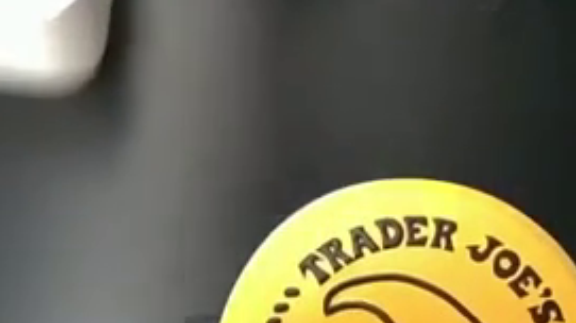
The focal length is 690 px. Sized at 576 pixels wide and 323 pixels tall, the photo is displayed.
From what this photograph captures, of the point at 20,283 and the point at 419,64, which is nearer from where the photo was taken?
the point at 20,283

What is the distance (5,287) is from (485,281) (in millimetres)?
313

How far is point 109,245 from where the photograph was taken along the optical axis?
35.6 centimetres

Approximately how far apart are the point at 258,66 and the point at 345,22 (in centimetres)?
6.2

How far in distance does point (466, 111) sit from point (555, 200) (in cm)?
7.4

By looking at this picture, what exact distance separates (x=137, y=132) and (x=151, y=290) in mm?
88

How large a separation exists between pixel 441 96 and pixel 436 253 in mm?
340

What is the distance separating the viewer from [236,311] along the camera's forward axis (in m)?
0.083

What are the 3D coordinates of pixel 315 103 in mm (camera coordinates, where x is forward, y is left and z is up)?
(400, -16, 33)

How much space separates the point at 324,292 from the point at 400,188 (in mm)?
16

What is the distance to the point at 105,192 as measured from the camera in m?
0.368

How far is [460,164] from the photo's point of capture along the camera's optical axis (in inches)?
15.46

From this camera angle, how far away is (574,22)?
1.446 feet

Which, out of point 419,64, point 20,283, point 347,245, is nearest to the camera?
point 347,245

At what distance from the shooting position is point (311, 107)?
1.307 feet

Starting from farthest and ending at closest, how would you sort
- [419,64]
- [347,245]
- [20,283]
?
1. [419,64]
2. [20,283]
3. [347,245]

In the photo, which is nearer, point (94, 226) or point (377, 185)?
point (377, 185)

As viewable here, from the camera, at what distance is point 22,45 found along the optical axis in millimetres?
346

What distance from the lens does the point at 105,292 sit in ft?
1.137

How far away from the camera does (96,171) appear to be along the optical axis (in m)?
0.372

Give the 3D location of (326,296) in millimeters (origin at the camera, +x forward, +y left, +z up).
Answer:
(81, -5, -16)

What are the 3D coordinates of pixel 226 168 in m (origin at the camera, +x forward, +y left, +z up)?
(0.379, 0.033, -0.005)
